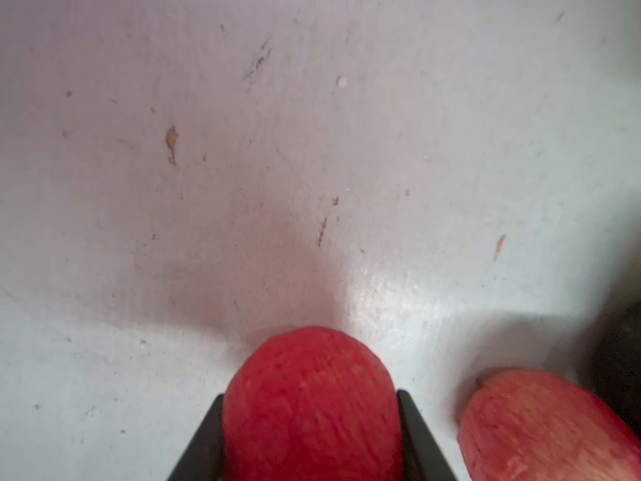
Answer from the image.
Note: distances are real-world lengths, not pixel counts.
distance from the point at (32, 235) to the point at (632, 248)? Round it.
8 in
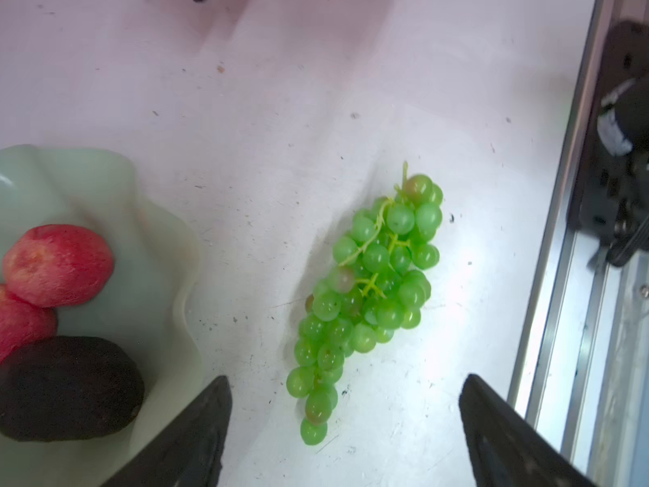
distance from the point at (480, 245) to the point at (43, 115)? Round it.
17 in
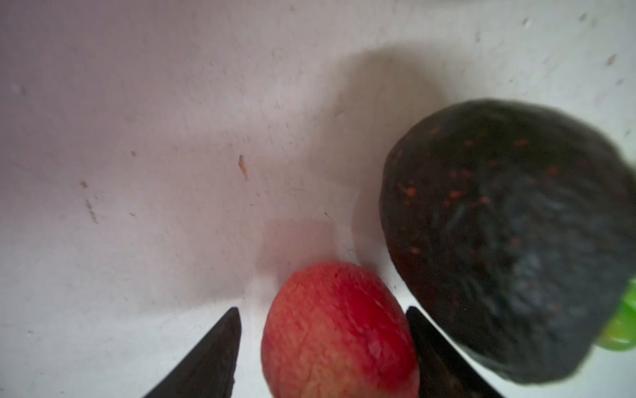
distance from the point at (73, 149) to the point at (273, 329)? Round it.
4 in
